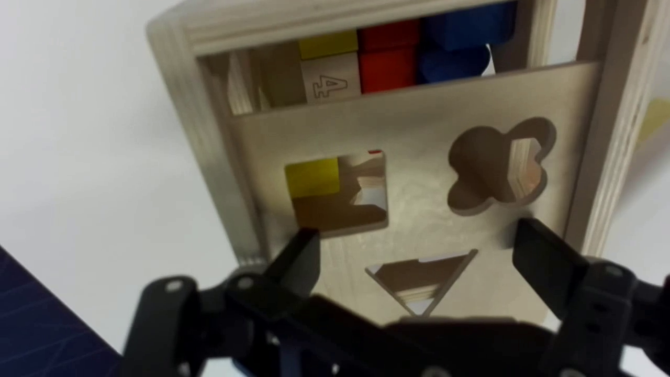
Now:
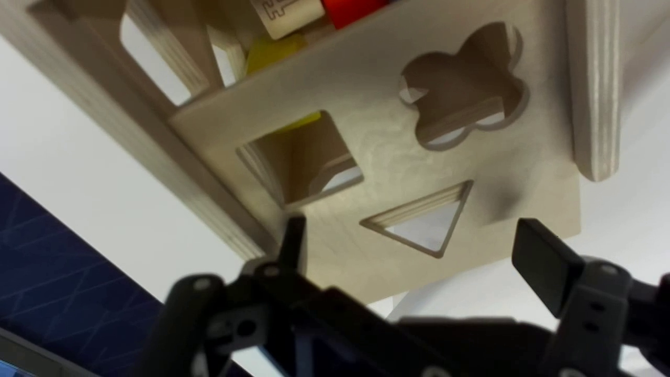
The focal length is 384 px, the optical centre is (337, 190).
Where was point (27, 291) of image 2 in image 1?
out of view
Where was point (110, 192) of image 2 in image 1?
[130, 290]
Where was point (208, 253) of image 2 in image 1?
hidden
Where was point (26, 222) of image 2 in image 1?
[8, 292]
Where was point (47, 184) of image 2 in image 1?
[73, 284]
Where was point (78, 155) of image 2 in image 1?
[106, 258]
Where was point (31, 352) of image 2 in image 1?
out of view
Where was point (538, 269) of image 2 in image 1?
on the gripper
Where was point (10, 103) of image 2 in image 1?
[53, 216]
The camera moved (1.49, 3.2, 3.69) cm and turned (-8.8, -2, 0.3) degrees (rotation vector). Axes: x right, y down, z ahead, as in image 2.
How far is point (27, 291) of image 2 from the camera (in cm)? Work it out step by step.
Match in image 1: out of view, so can't triangulate
Depth by eye ≈ 152.8 cm
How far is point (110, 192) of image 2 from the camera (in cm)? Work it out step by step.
Match in image 1: (130, 290)
Lens distortion: small
Without the rotation = (130, 290) rotated by (8.8, 2, -0.3) degrees = (153, 229)
Shift in x = 153 − 110 = 43 px
Pixels from centre = 153 − 337 = -184 px
Depth = (focal length × move right − pixels from centre × move ahead) ÷ shift = (384 × 1.49 − (-184) × 3.69) ÷ 43 = (572.16 − (-678.96)) ÷ 43 = 1251.12 ÷ 43 = 29.1 cm
